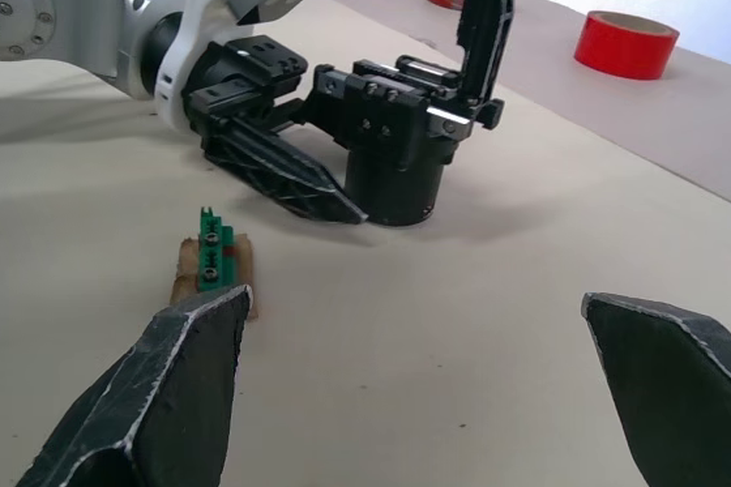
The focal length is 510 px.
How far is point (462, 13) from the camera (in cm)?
20.5
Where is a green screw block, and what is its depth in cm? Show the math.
Location: (218, 252)
Endpoints: (200, 250), (235, 250)
Apparent size = 235 - 200 = 35 px
Physical size ≈ 1.3 cm
Distance from the camera = focal length · physical size / apparent size = 510 · 1.3 / 35 = 18.9 cm
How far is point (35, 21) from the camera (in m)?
0.24
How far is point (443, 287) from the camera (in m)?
0.22
